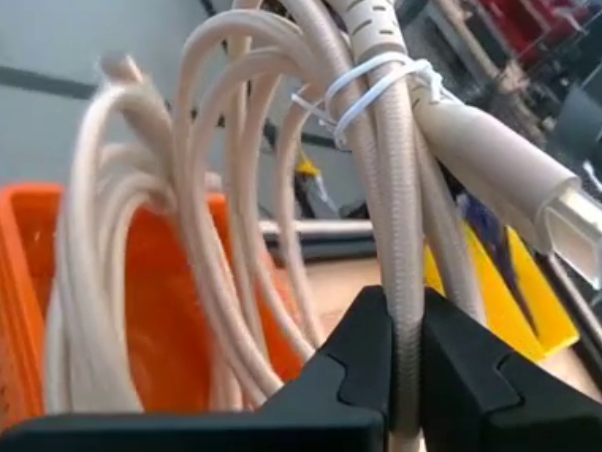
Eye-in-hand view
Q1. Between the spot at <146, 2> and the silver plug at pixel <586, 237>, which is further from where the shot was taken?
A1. Looks like the spot at <146, 2>.

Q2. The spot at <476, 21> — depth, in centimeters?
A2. 212.0cm or so.

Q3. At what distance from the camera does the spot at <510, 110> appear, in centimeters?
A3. The depth is 190.5cm.

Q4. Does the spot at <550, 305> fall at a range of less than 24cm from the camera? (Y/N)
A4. N

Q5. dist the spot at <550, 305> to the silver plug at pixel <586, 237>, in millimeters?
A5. I'd say 479mm.

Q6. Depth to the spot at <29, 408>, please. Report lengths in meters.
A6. I'd say 0.171m.

